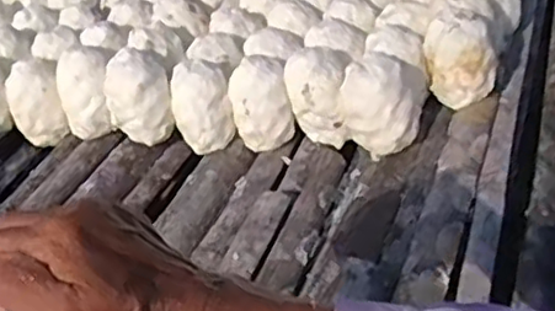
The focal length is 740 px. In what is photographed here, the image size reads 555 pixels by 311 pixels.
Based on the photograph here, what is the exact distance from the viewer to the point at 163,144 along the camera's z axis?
924 mm

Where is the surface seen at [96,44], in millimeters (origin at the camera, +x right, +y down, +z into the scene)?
(-233, -143, 941)

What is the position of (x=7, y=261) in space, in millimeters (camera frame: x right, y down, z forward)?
(-127, 50, 347)

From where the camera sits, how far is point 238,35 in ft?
3.184

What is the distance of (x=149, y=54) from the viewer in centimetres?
91.0

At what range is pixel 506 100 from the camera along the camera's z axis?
884 millimetres

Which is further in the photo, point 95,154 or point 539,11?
point 539,11

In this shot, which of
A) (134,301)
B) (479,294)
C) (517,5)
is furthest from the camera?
(517,5)

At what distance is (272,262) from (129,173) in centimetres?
24.5

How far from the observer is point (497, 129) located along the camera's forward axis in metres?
0.837

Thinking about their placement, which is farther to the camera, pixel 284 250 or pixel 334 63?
pixel 334 63

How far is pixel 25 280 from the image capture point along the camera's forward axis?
335 mm

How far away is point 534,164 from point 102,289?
1.967 ft

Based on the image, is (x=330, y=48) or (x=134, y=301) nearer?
(x=134, y=301)

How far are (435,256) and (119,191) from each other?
1.248 ft

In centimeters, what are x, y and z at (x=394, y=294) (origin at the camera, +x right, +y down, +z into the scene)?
(10.5, 12.5, 68.3)

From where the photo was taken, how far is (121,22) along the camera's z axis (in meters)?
0.996

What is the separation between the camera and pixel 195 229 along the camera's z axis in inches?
32.63

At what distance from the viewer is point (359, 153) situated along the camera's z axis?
880 mm

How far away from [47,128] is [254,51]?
0.289 metres

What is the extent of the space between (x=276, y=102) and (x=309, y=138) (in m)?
0.064

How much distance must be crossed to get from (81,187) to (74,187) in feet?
0.046

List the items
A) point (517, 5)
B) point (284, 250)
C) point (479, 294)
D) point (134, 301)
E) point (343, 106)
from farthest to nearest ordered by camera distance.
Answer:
point (517, 5) > point (343, 106) > point (284, 250) > point (479, 294) > point (134, 301)
